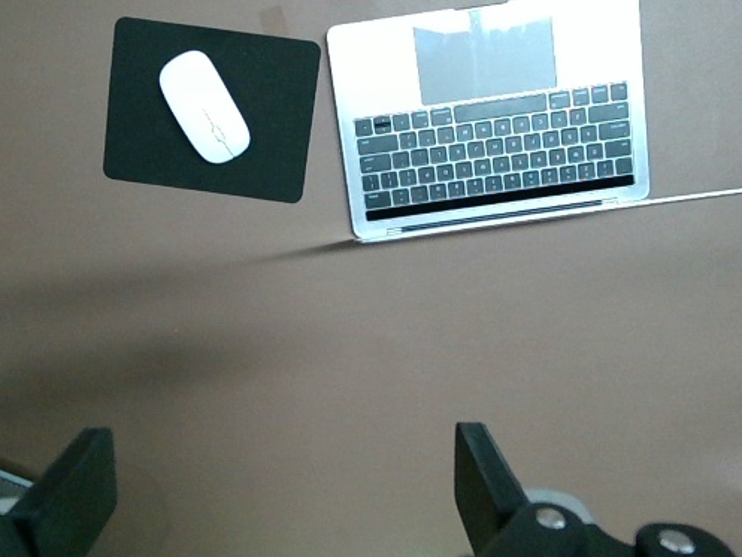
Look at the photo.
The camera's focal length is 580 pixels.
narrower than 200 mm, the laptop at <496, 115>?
no
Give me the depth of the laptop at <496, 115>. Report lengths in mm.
571
